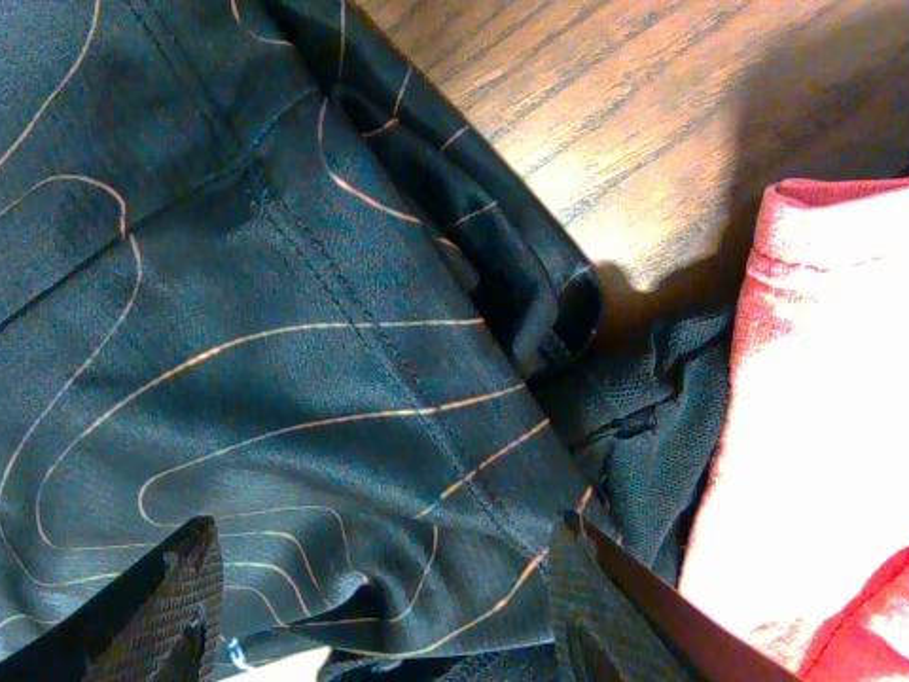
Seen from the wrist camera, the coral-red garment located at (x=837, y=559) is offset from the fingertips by 123 mm right.
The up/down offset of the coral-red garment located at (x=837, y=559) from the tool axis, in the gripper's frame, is 52 mm down.
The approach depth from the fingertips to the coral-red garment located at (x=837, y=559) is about 54 mm.
